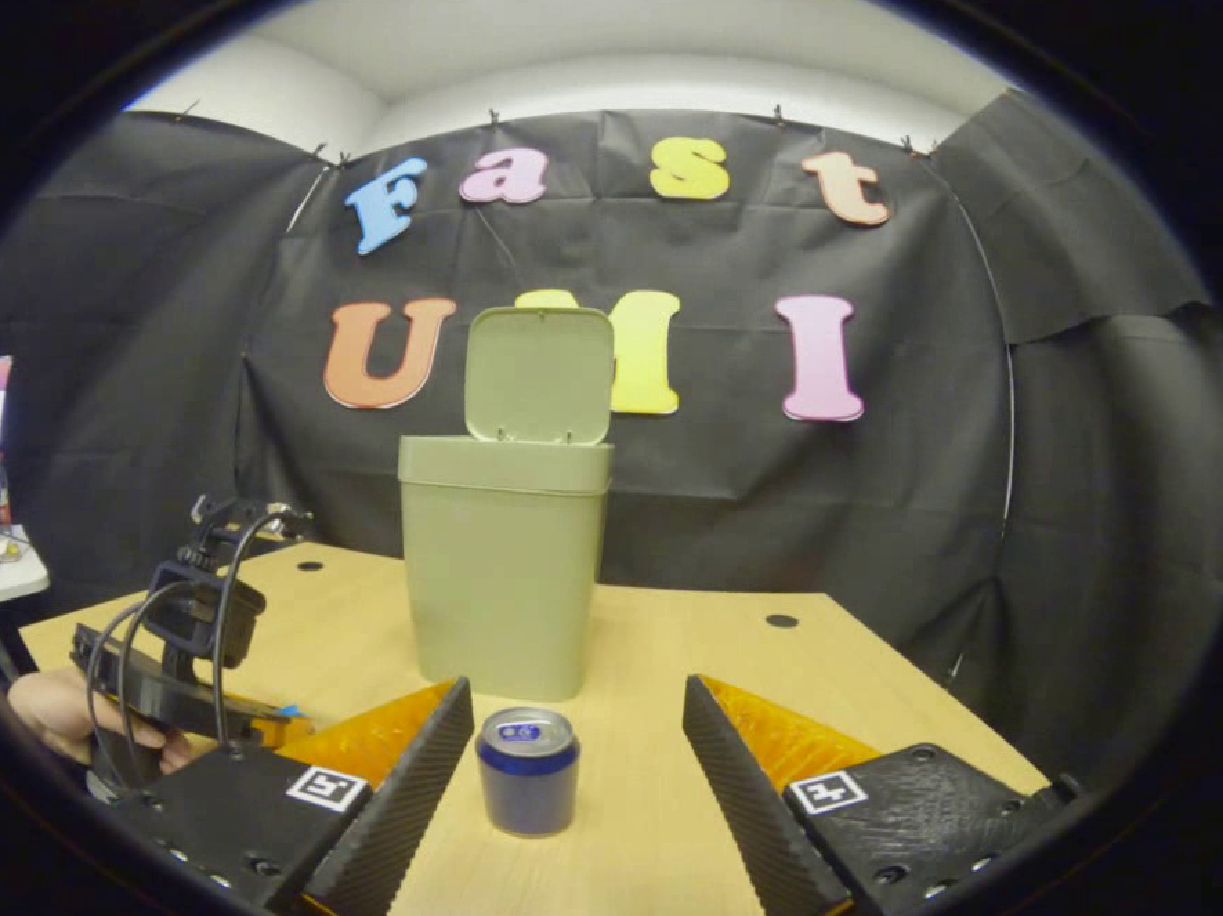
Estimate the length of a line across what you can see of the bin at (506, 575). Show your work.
True span: about 19.2 cm
Edges: (401, 501), (603, 505)
Span in pixels = sqrt((603 - 401)^2 + (505 - 501)^2) = 202 px
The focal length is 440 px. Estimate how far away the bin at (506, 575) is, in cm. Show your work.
Depth = focal length * true span / span in pixels = 440 * 19.2 / 202 = 41.8 cm
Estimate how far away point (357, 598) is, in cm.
64.6
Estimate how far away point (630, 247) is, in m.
0.837
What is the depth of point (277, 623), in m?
0.495
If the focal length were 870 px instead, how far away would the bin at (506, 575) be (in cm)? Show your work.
Depth = focal length * true span / span in pixels = 870 * 19.2 / 202 = 82.7 cm
